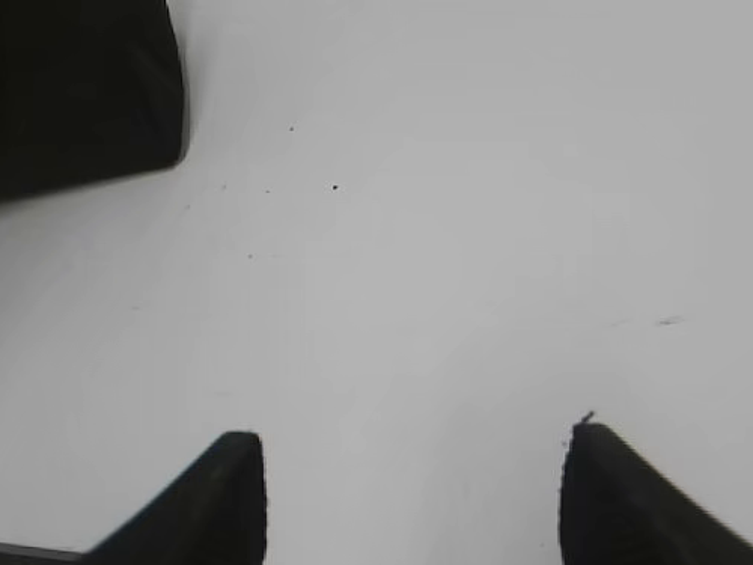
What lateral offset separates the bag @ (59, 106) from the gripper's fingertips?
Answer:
20.3cm left
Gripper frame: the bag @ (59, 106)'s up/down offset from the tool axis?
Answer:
1.4cm up
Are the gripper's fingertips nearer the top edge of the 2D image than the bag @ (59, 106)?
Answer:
no
